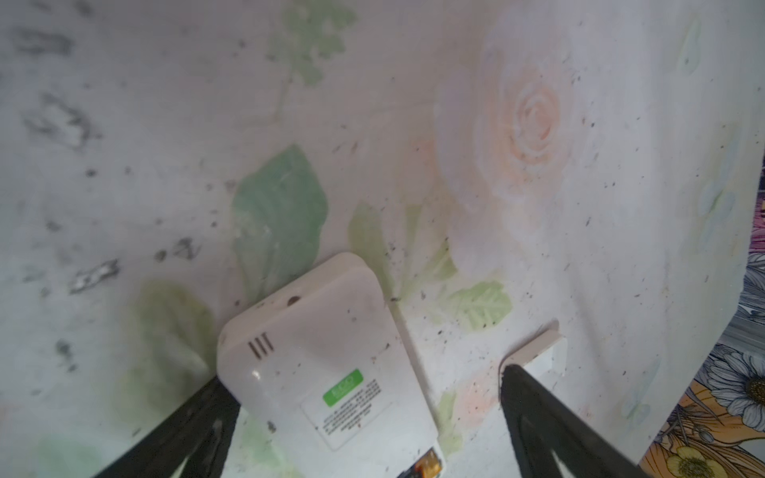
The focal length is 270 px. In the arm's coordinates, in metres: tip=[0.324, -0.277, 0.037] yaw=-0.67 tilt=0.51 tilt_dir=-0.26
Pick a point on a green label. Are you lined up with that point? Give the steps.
Green label: pixel (343, 382)
Where the gripper would land: (365, 377)
Error right in the picture ≈ -0.009 m
Error up in the picture ≈ 0.002 m
Picture right, in the arm's axes = (cos(yaw), sin(yaw)) = (cos(-0.67), sin(-0.67)) = (0.784, -0.621)
Picture up, in the arm's axes = (-sin(yaw), cos(yaw)) = (0.621, 0.784)
Move = error right × picture right + error up × picture up = -0.009 × (0.784, -0.621) + 0.002 × (0.621, 0.784) = (-0.006, 0.007) m
Goal = tip + move = (0.324, -0.277) + (-0.006, 0.007) = (0.318, -0.270) m
Length of the move = √((-0.006)² + 0.007²) = 0.009 m
Lined up (within 0.02 m)? 0.009 < 0.02, so yes
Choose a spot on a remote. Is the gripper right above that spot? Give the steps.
Remote: pixel (315, 331)
Where the gripper would land: (365, 377)
Error right in the picture ≈ -0.017 m
Error up in the picture ≈ 0.022 m
Picture right, in the arm's axes = (cos(yaw), sin(yaw)) = (cos(-0.67), sin(-0.67)) = (0.784, -0.621)
Picture up, in the arm's axes = (-sin(yaw), cos(yaw)) = (0.621, 0.784)
Move = error right × picture right + error up × picture up = -0.017 × (0.784, -0.621) + 0.022 × (0.621, 0.784) = (0.000, 0.028) m
Goal = tip + move = (0.324, -0.277) + (0.000, 0.028) = (0.324, -0.249) m
Length of the move = √(0.000² + 0.028²) = 0.028 m
Lined up (within 0.02 m)? 0.028 ≥ 0.02, so no
